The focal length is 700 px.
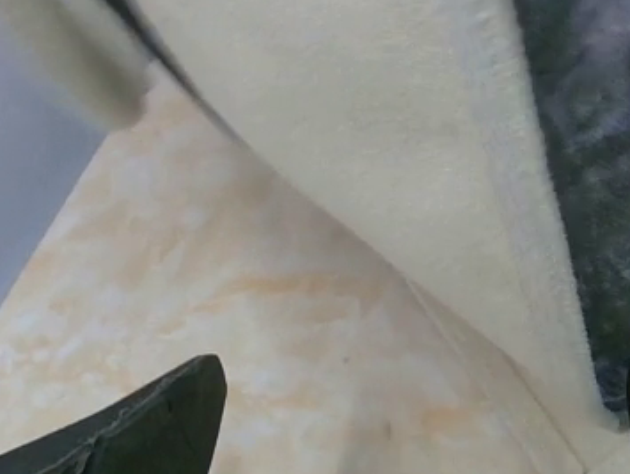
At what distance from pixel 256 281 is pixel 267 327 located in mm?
26

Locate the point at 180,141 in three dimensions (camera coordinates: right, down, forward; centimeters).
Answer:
(-7.1, -5.1, 39.2)

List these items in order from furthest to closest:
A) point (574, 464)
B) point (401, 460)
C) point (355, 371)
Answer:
1. point (355, 371)
2. point (401, 460)
3. point (574, 464)

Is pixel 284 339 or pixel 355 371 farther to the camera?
pixel 284 339

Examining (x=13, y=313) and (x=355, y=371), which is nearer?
(x=355, y=371)

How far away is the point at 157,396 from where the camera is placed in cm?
12.3

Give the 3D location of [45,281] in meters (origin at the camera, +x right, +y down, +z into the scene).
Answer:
(-0.128, 0.022, 0.355)

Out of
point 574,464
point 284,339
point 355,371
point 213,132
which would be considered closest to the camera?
point 574,464

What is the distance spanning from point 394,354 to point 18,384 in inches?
6.70

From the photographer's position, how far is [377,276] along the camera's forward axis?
0.275 metres

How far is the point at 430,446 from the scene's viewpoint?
0.717 ft

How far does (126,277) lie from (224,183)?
6.4cm

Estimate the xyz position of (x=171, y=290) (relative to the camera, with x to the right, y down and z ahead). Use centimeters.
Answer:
(-6.2, 2.4, 31.6)

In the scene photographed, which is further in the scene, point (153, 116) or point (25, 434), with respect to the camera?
point (153, 116)

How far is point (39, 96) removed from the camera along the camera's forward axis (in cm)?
46.9

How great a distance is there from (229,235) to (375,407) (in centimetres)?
12.2

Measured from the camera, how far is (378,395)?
0.239 meters

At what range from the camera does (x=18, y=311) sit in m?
0.348

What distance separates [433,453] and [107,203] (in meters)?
0.233

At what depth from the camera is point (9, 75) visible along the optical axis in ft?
1.483

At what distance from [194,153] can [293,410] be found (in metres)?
0.176

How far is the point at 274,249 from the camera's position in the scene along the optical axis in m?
0.308

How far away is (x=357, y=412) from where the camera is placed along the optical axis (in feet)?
0.779
